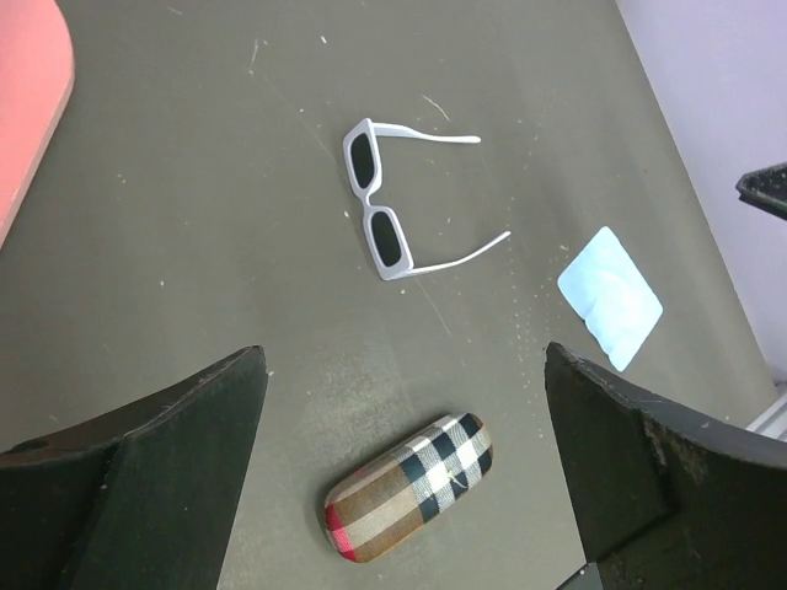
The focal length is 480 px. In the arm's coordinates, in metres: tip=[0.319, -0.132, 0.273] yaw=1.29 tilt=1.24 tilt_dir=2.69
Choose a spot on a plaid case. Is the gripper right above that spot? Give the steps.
Plaid case: pixel (397, 492)
Where the gripper would land: (254, 415)
Error right in the picture ≈ 0.108 m
Error up in the picture ≈ -0.055 m
Picture right, in the arm's axes = (cos(yaw), sin(yaw)) = (cos(1.29), sin(1.29)) = (0.277, 0.961)
Picture up, in the arm's axes = (-sin(yaw), cos(yaw)) = (-0.961, 0.277)
Move = error right × picture right + error up × picture up = 0.108 × (0.277, 0.961) + (-0.055) × (-0.961, 0.277) = (0.083, 0.089) m
Target = tip + move = (0.319, -0.132) + (0.083, 0.089) = (0.402, -0.043) m
Length of the move = √(0.083² + 0.089²) = 0.122 m
Lined up (within 0.02 m)? 0.122 ≥ 0.02, so no
